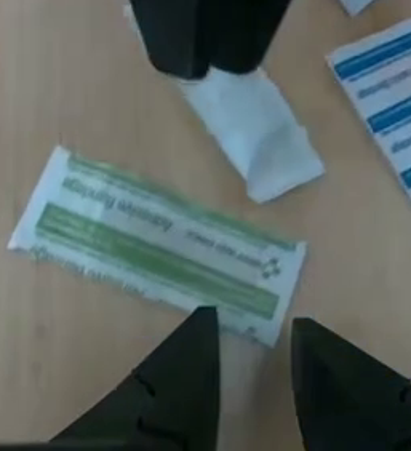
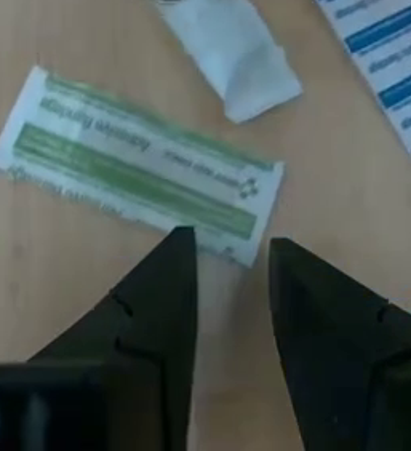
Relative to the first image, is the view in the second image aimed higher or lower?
lower
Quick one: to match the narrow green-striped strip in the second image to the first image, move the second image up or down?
down
